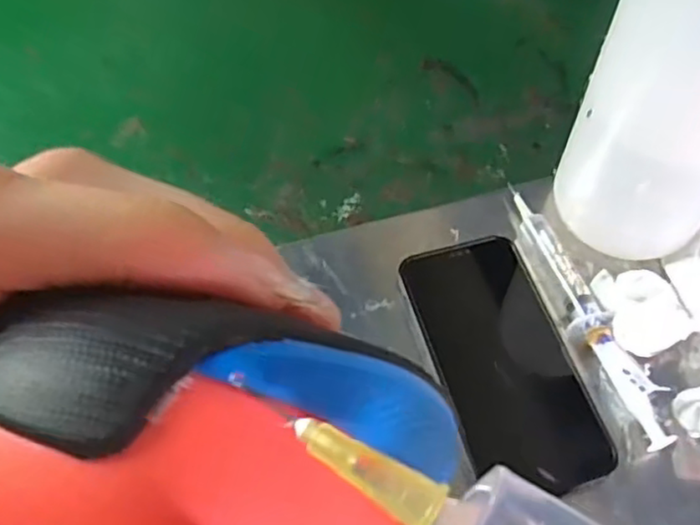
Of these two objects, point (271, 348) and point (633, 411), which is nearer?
point (271, 348)

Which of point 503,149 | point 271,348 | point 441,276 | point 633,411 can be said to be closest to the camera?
point 271,348

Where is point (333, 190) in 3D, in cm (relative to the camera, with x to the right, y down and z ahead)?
(-1.2, -5.1, 46.9)

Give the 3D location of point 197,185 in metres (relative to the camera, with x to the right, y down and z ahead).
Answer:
(-0.107, -0.055, 0.477)

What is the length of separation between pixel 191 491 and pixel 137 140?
451mm

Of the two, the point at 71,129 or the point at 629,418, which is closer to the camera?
the point at 629,418

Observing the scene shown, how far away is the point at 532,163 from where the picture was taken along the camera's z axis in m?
0.482

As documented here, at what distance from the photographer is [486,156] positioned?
0.489 m

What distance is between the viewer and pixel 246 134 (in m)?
0.509

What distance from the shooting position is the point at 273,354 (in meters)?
0.090

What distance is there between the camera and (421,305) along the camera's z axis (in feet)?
1.222

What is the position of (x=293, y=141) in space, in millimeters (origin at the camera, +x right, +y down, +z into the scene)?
(-41, -90, 497)

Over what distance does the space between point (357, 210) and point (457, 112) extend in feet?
0.410

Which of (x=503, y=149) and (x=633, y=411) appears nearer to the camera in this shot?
(x=633, y=411)

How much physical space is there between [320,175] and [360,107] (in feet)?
0.241

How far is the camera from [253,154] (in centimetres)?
49.5

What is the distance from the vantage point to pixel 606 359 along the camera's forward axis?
352 millimetres

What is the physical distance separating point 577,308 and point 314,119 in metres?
0.249

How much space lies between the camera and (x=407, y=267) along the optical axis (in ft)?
1.265

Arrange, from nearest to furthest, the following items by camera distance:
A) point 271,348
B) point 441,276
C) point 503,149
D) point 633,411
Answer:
point 271,348
point 633,411
point 441,276
point 503,149

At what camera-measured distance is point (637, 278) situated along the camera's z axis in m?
0.374

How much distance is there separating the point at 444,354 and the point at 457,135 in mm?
206

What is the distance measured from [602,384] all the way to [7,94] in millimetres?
499
